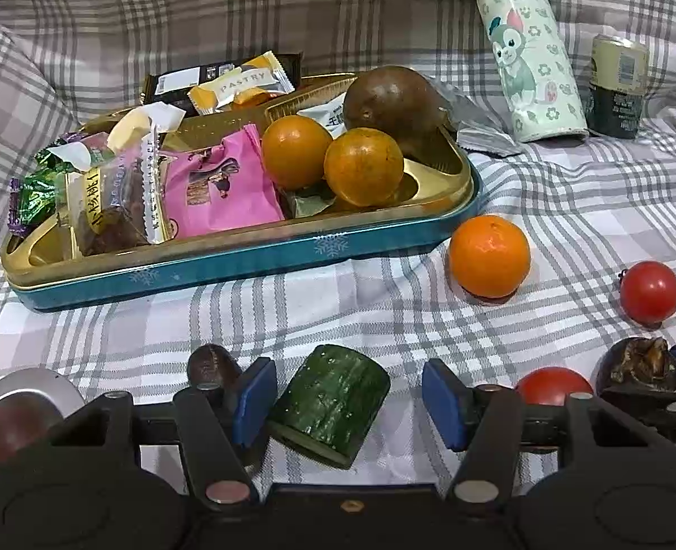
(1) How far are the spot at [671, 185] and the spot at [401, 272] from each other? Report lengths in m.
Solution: ~0.232 m
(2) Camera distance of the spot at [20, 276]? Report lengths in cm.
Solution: ~19.5 cm
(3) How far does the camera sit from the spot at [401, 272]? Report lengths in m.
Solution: ~0.209 m
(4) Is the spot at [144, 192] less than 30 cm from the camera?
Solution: Yep
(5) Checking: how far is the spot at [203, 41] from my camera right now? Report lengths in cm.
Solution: ~32.1 cm
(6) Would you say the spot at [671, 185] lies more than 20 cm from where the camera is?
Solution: Yep
